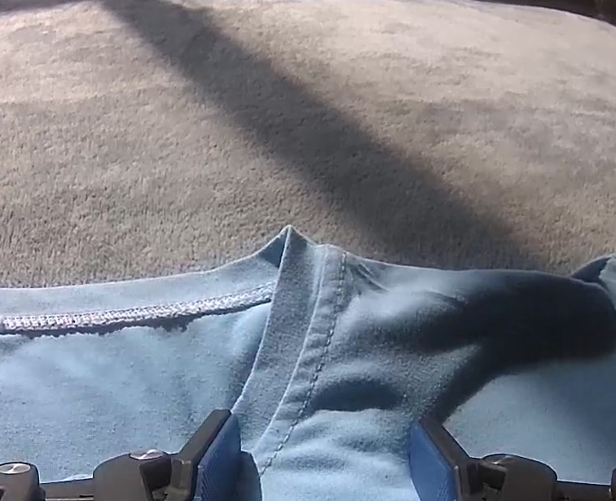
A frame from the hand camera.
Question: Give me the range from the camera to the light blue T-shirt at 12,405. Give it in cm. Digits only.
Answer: 15.4

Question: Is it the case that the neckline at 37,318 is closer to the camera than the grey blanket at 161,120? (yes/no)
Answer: yes

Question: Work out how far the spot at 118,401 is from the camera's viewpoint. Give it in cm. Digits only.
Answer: 16.1

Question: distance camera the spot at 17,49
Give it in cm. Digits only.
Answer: 43.8

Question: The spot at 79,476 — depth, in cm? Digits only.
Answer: 13.7

